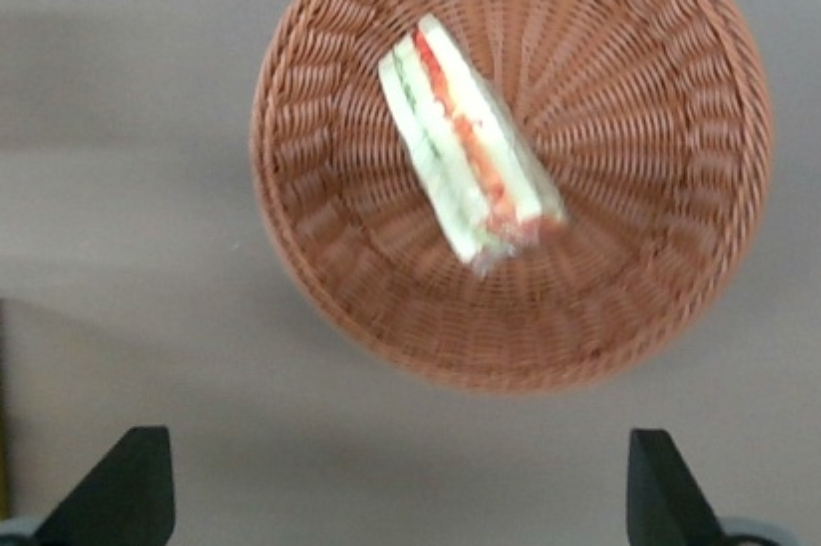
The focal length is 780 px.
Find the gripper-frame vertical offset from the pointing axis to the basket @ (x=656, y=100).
0.056 metres up

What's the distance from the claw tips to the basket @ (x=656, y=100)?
0.344 metres

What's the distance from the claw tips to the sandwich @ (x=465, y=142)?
0.244 metres

